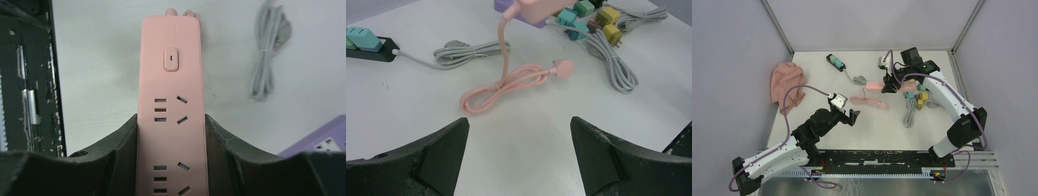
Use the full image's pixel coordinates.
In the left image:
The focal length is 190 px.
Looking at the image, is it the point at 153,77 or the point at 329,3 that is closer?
the point at 153,77

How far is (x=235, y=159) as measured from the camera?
2.58 inches

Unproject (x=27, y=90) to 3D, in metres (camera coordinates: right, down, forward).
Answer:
(-0.299, -0.017, 0.394)

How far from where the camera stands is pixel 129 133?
0.10m

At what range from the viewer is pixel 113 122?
0.38 m

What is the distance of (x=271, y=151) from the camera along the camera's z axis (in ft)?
1.17

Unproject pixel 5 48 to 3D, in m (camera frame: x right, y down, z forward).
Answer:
(-0.350, -0.104, 0.400)

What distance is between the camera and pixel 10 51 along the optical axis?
0.40 meters

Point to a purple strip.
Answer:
(329,143)

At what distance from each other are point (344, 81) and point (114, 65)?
0.44 m

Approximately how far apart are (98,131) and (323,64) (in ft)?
1.49

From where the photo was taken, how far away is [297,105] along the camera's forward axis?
35.9 cm

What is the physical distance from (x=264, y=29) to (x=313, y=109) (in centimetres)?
17.6

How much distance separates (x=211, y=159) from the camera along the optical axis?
0.344 feet

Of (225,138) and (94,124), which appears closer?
(225,138)

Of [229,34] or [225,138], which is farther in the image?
[229,34]

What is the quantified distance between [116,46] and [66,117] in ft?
0.58

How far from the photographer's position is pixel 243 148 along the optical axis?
82 millimetres
